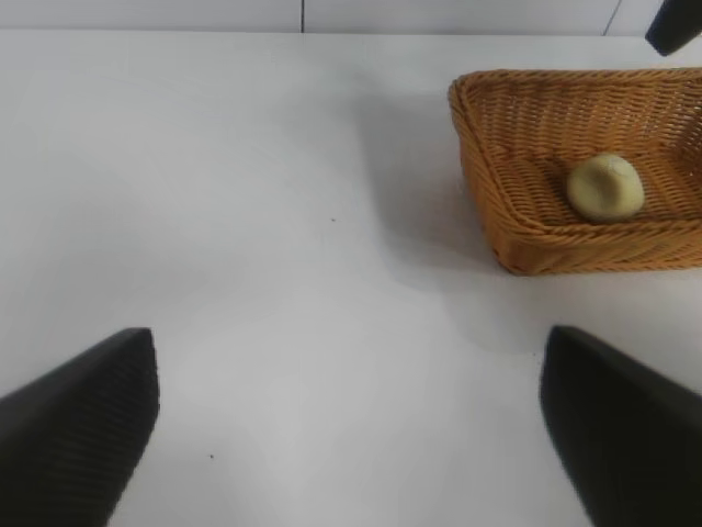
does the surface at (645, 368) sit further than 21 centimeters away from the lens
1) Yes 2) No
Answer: 2)
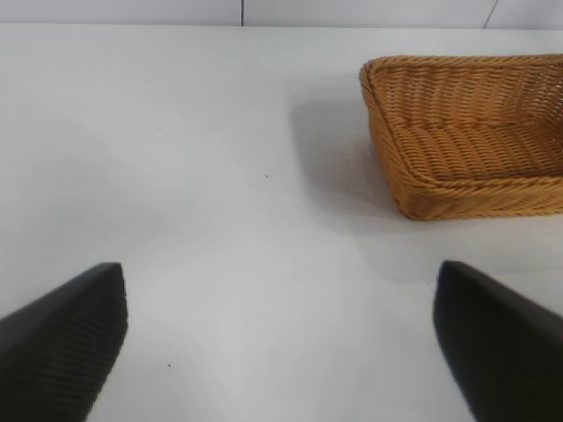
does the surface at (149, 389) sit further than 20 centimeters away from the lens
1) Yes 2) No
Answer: 1)
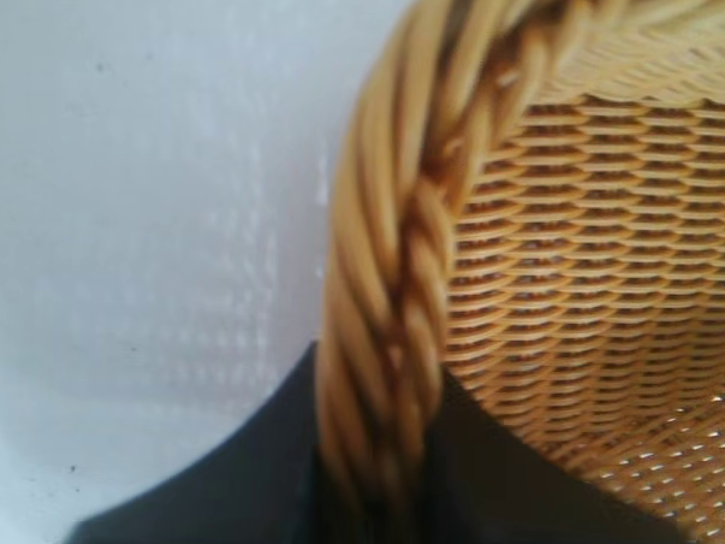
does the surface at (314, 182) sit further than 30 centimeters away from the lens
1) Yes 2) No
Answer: 2)
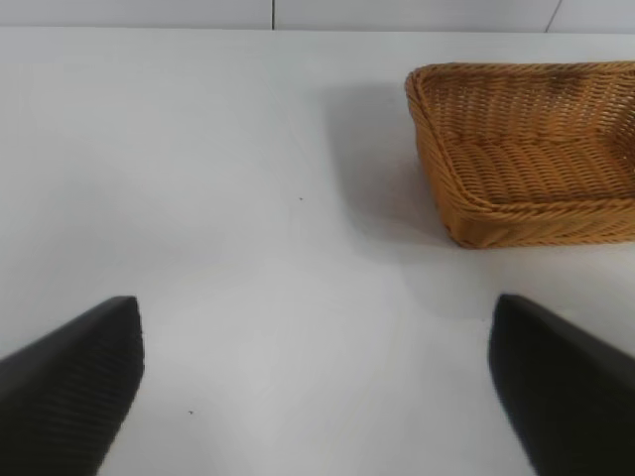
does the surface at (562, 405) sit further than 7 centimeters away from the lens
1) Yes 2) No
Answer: 1)
